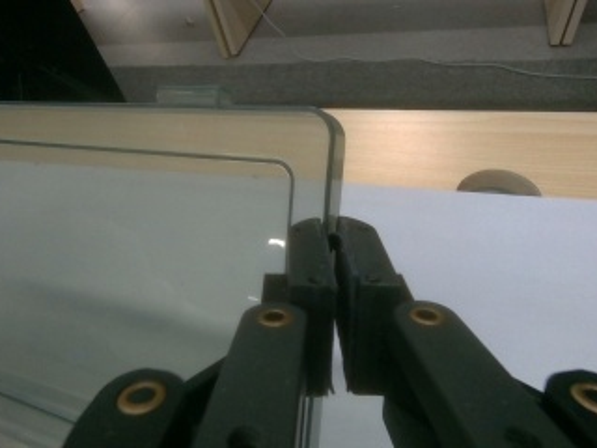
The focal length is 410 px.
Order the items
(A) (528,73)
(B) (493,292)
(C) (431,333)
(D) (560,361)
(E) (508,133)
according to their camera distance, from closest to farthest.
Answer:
(C) (431,333) < (D) (560,361) < (B) (493,292) < (E) (508,133) < (A) (528,73)

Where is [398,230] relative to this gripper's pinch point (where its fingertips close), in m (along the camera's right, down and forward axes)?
(0.049, -0.003, 0.116)

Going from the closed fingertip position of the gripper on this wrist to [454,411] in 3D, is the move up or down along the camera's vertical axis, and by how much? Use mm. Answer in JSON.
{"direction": "down", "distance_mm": 17}

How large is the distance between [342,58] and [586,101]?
770 millimetres

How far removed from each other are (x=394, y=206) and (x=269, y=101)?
1238mm

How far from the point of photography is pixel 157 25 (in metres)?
1.884

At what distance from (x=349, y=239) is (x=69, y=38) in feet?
4.668

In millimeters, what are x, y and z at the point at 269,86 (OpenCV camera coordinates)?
(-103, -489, 1444)

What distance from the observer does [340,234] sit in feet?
0.333

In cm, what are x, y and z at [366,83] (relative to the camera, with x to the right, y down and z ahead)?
(22.8, -47.2, 136.3)

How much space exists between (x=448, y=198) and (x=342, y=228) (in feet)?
0.495

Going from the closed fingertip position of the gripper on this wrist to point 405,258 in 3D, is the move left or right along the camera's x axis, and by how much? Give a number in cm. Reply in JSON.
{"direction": "right", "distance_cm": 5.0}

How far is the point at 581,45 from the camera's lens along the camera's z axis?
1277 millimetres

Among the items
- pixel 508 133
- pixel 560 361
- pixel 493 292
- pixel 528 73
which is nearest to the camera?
pixel 560 361

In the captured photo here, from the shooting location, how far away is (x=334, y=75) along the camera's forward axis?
55.74 inches

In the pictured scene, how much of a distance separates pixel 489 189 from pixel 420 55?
1.312 metres

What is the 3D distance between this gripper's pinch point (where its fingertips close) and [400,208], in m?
0.136

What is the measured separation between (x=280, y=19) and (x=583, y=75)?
1135mm

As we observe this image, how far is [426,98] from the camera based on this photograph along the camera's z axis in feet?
4.150

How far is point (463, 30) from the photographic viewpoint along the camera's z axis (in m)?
1.444

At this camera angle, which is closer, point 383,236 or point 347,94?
point 383,236

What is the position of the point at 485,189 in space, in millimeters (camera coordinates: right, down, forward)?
(118, -22, 258)

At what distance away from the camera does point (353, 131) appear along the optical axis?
314 millimetres

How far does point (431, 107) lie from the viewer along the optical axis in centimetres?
124.0

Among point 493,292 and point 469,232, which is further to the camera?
point 469,232

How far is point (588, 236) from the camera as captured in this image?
0.206 metres

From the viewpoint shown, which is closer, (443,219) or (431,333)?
(431,333)
